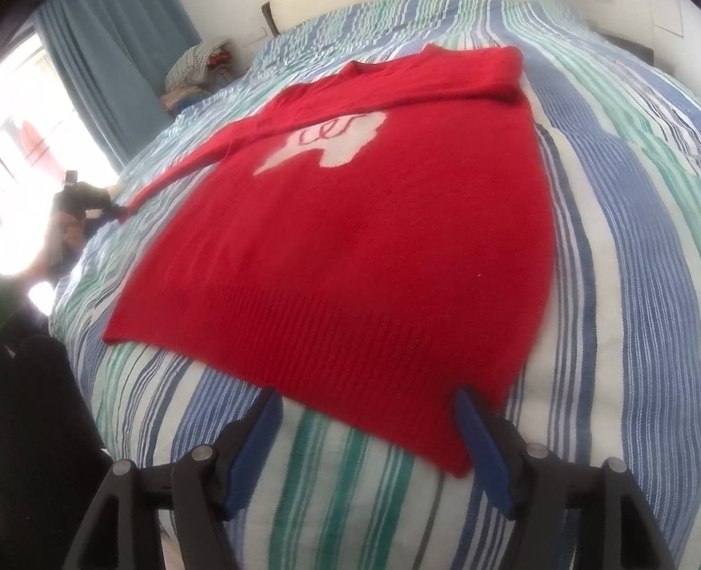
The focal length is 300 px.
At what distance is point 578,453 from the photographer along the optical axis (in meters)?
0.069

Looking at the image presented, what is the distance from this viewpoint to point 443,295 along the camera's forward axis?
0.400 ft

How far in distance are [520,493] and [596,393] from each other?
2.17 inches

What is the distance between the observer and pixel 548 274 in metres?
0.110

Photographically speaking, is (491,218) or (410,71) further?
(410,71)

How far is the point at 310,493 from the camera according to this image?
9.3cm

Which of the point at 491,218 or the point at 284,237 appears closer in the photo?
the point at 491,218

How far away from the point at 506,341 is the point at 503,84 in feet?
0.828

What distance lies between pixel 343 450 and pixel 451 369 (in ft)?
0.166

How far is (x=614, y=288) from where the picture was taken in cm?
9.5

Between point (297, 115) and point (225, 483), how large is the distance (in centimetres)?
38.3

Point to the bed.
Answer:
[656, 271]

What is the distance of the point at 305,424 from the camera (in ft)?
0.366

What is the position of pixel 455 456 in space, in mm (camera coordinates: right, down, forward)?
(36, 58, 87)

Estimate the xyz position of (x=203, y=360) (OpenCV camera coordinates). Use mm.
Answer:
(-81, 39, 148)

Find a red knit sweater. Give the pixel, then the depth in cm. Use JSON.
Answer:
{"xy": [363, 251], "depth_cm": 15.1}

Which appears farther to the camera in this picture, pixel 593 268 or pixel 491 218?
pixel 491 218

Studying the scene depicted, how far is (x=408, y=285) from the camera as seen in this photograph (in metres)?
0.130

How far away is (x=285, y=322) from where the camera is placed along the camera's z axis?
14.2 centimetres
